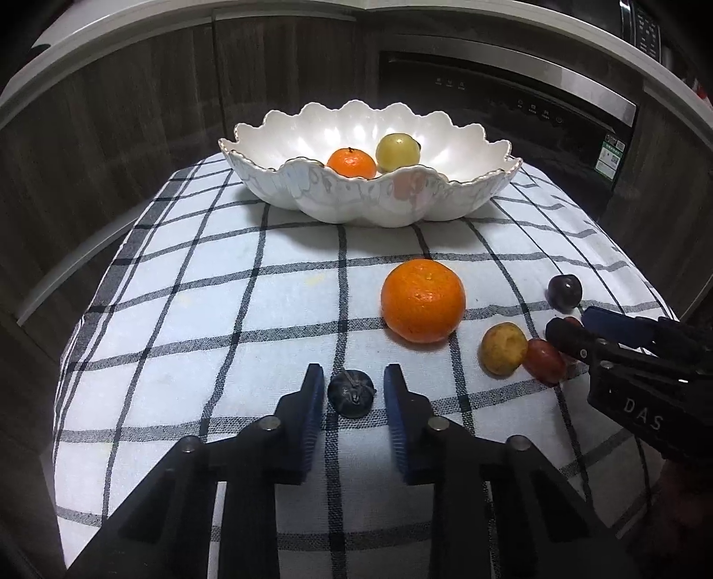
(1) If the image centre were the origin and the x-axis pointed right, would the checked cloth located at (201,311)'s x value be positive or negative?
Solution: Negative.
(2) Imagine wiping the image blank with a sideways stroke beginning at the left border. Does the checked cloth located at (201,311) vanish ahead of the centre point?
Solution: Yes.
